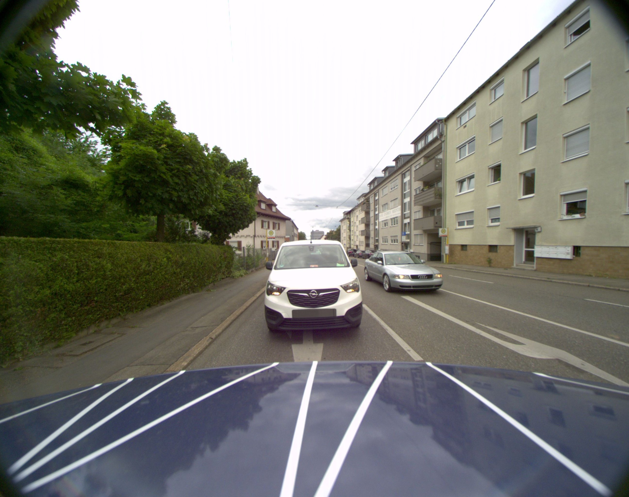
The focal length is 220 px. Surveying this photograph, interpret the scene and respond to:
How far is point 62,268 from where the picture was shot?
3.31 metres

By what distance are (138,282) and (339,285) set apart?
14.2ft

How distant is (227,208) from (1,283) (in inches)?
271

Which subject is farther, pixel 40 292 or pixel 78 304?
pixel 78 304

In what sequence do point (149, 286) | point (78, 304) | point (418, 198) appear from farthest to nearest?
1. point (418, 198)
2. point (149, 286)
3. point (78, 304)

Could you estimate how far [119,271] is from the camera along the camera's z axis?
14.0ft

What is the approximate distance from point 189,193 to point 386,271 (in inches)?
262

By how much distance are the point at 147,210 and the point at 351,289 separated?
5123mm

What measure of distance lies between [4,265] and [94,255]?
1170 mm

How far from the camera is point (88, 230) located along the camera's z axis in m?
8.12

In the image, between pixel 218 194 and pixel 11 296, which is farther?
pixel 218 194

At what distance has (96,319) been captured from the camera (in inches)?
153

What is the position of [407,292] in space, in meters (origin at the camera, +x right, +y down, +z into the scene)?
(3.25, 1.47, 7.82)

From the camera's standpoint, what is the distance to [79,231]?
25.8 ft

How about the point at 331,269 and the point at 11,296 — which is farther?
the point at 331,269

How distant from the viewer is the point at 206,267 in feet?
25.8

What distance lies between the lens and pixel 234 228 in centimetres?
1007

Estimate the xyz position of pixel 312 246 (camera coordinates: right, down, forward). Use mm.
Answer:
(-81, -106, 5382)

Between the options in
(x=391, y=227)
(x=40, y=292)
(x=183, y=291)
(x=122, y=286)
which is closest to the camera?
(x=40, y=292)

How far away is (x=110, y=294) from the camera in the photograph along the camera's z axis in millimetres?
4076

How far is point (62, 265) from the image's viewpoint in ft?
11.0

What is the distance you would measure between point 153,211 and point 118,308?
235cm

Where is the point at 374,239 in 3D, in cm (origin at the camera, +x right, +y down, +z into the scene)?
(1160, -229, 4394)
